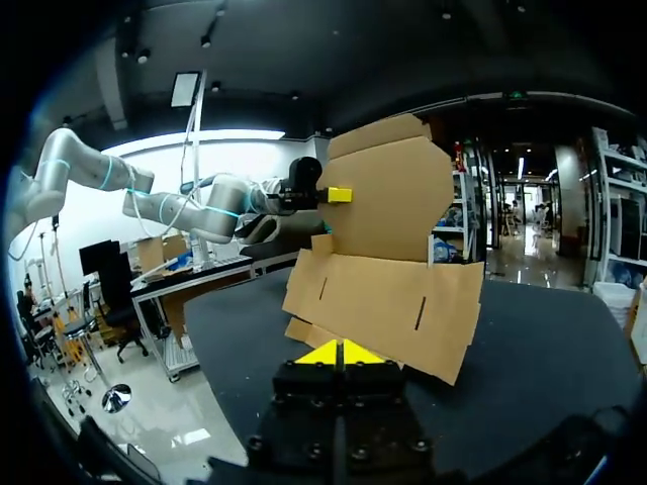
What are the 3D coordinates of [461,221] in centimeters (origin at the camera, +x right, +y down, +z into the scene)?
(154.0, -46.3, 229.3)

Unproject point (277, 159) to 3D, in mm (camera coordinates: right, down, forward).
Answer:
(-1046, -1737, 3297)

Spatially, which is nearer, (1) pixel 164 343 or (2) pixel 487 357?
(2) pixel 487 357

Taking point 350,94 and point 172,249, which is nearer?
point 172,249

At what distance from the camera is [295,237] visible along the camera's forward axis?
218.2 centimetres

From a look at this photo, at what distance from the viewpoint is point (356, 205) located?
1.134ft

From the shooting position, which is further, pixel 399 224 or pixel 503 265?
pixel 503 265

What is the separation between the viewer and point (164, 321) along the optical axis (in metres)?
1.624

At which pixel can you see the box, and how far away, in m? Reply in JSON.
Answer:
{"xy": [384, 293], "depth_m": 0.307}

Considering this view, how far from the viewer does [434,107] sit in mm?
2335

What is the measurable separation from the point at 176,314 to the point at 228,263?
61.4 cm

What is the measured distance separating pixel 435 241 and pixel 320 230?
4.490 ft

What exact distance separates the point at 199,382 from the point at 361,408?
165.9 centimetres

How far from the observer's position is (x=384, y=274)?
1.040 feet

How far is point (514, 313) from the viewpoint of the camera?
328 mm

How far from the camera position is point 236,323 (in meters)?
0.448

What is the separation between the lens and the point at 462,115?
2.314 metres

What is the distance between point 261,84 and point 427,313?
12.115ft
